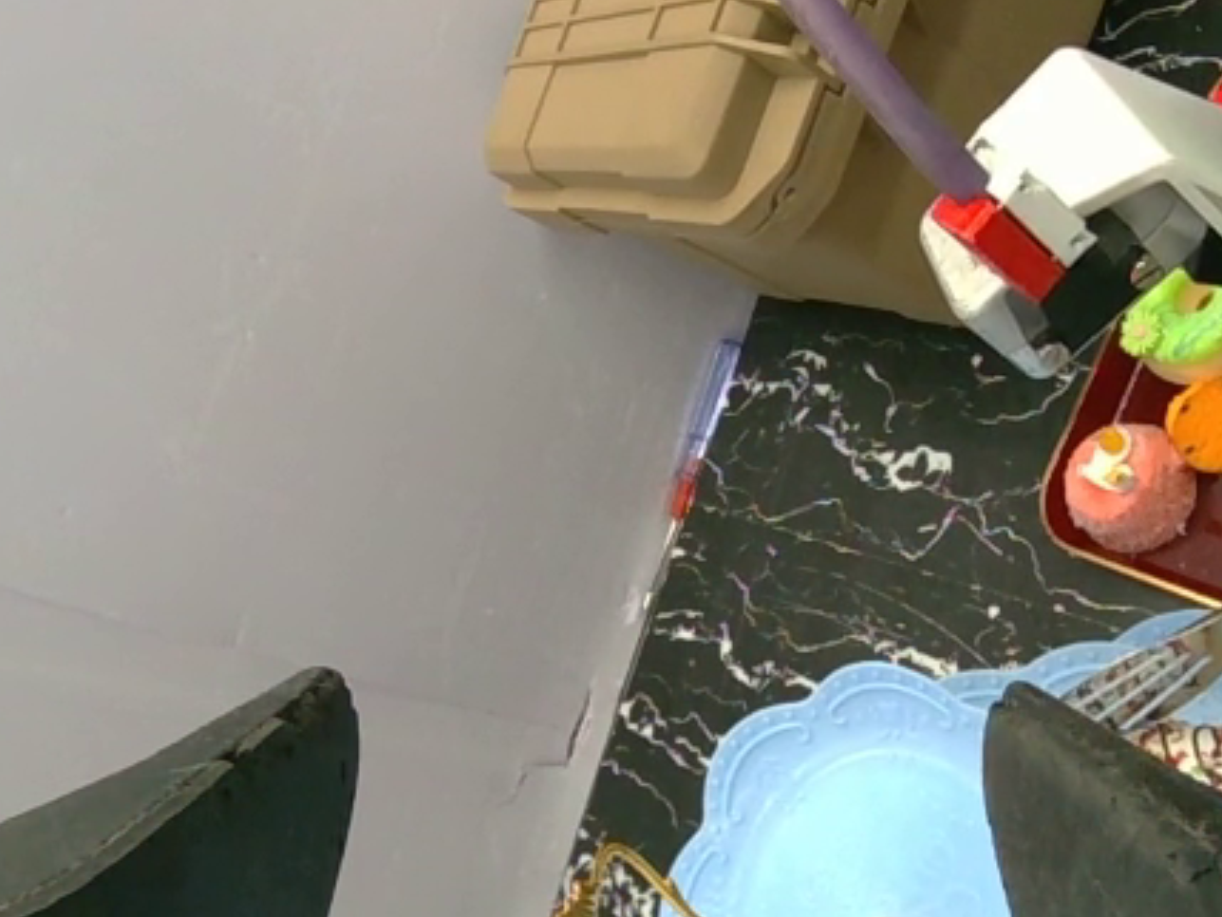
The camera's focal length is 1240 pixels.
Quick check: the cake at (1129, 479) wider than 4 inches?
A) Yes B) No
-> B)
